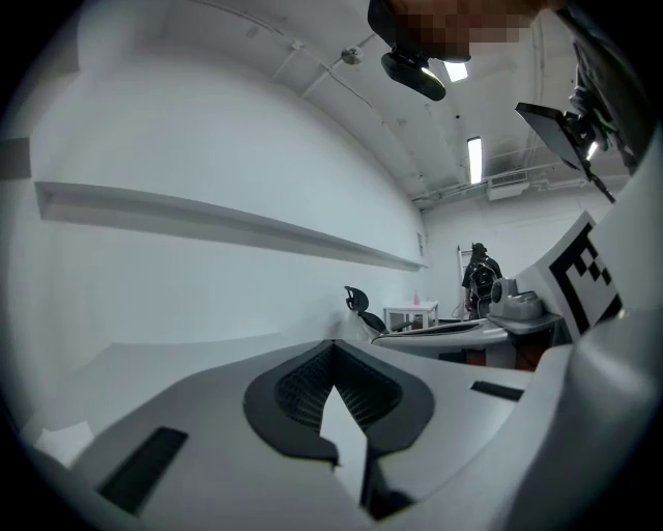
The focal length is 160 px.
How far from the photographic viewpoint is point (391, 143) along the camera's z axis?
1.845m

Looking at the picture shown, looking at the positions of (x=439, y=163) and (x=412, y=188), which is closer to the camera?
(x=439, y=163)

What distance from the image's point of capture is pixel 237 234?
91.6cm

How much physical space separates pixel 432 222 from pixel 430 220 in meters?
0.077

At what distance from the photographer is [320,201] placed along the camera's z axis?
4.047 feet

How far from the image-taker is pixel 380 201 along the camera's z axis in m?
2.013

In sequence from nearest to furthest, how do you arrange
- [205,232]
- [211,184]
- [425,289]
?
[211,184] < [205,232] < [425,289]

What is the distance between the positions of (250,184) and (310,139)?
0.839 meters

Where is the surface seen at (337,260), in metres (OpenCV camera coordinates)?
(0.068, -0.048, 1.530)

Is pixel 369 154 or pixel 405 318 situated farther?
pixel 405 318

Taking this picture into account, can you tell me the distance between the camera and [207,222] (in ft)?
2.571

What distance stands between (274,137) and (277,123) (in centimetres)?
17.2

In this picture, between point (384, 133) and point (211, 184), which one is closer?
point (211, 184)

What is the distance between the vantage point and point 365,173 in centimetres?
182.7

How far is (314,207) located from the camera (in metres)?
1.184

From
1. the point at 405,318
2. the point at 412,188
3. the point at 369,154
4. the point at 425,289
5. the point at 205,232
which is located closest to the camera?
the point at 205,232

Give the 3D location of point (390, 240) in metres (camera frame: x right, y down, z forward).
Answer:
(0.825, -0.355, 2.060)

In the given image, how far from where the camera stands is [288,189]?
1.031 meters

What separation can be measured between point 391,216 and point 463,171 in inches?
76.08

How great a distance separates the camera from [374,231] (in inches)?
69.93

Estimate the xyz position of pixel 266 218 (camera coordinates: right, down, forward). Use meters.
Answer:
(-0.396, -0.296, 0.912)

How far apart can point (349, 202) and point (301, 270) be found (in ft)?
2.755

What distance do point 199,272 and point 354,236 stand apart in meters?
1.285
